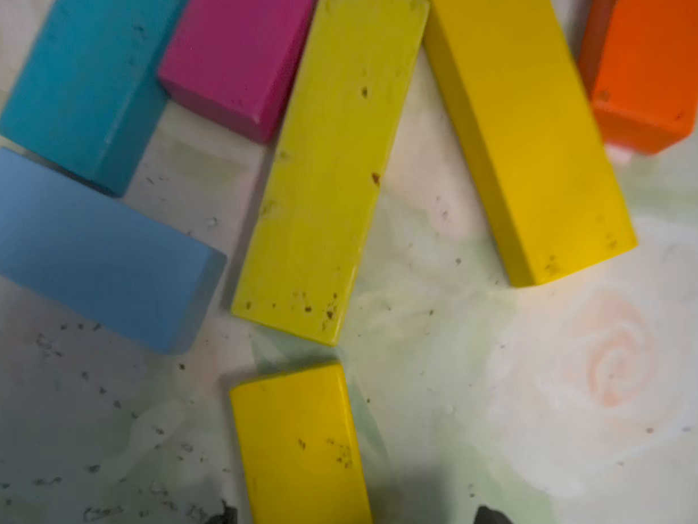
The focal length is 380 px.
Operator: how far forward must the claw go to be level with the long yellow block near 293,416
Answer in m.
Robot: 0.011
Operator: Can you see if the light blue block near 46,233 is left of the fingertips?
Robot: Yes.
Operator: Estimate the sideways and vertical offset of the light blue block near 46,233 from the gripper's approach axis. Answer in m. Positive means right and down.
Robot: [-0.077, -0.058]
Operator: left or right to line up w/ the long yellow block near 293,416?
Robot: left
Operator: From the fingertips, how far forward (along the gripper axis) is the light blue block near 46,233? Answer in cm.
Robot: 2.8
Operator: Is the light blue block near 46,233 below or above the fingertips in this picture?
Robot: Above.
